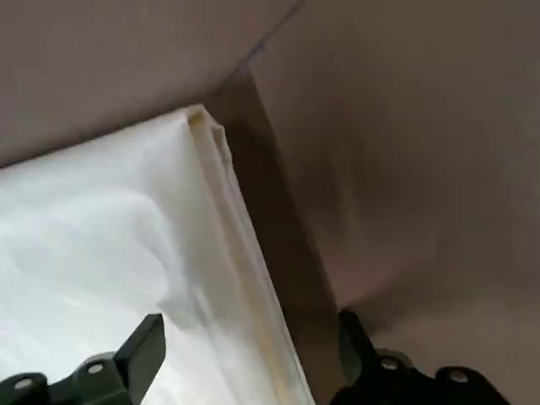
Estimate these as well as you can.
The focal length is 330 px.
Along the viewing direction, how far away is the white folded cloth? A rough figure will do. roughly 14 cm
